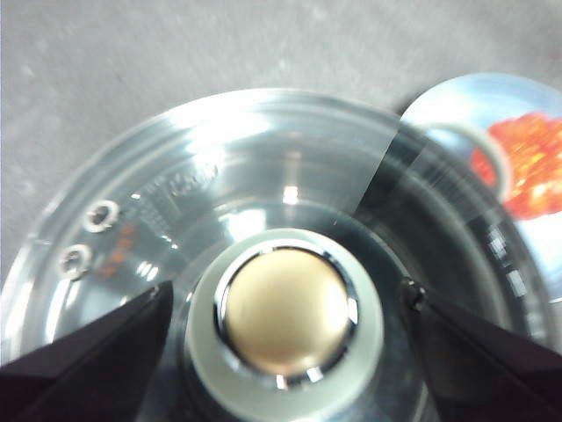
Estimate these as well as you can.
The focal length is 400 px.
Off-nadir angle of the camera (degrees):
20 degrees
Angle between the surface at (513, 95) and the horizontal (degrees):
28 degrees
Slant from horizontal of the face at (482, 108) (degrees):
6 degrees
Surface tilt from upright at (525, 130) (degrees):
73 degrees
